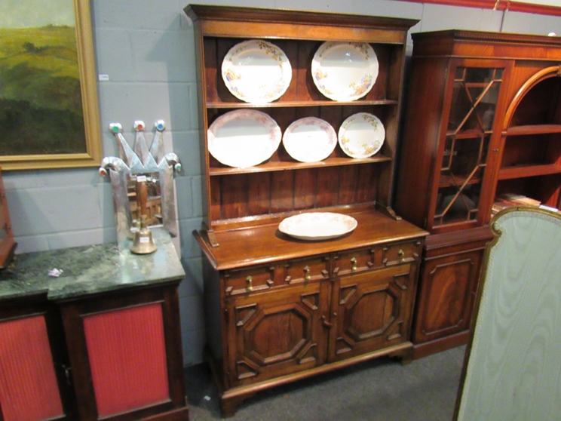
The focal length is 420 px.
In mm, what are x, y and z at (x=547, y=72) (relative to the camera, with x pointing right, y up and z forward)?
(1506, 777, 2355)

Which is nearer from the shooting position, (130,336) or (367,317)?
(130,336)

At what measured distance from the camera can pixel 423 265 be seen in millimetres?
2328

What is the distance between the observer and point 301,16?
6.20 ft

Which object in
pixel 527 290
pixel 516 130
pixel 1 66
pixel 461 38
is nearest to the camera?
pixel 527 290

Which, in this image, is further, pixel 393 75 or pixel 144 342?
pixel 393 75

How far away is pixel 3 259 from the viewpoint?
1.72 m

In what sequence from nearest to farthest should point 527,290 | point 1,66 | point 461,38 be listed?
point 527,290 < point 1,66 < point 461,38

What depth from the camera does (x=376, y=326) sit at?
233 cm

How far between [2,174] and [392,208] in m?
2.08

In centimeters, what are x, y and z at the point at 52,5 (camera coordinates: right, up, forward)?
(-94, 84, 171)

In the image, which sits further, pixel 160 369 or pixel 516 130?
pixel 516 130

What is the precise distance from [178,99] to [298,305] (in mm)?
1174

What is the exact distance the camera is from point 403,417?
2086mm

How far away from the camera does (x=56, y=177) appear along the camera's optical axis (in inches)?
75.9

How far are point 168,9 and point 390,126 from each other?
1.30m

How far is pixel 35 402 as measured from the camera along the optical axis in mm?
1778

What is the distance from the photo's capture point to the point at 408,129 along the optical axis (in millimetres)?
2391

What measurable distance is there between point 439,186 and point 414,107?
463 millimetres

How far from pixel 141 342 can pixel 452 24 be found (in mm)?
2447

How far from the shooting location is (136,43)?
1.90m

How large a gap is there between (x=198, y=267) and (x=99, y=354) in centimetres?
71

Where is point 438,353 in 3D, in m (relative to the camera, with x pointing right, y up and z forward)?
(0.96, -0.87, 2.55)
